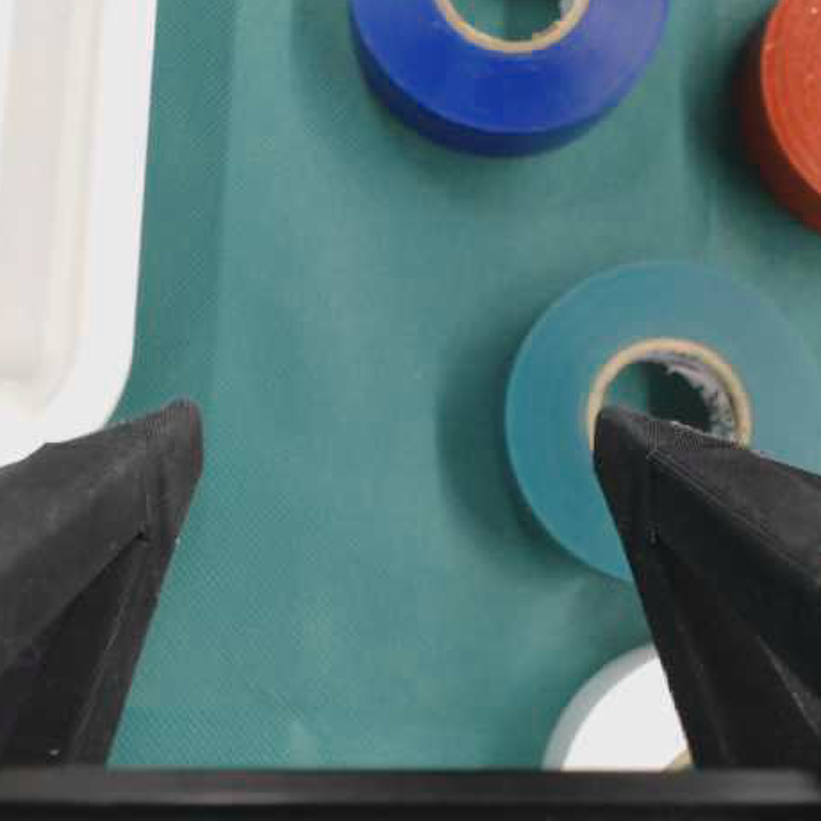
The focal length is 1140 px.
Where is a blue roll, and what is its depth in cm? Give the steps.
Position in the image: (482, 93)
Endpoints: (361, 59), (648, 59)
Span in pixels = 648 - 361 = 287 px
Real span ≈ 6.6 cm
Depth = focal length * real span / span in pixels = 1140 * 6.6 / 287 = 26.2 cm
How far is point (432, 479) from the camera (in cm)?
26.5
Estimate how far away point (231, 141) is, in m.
0.272
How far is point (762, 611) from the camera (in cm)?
10.9
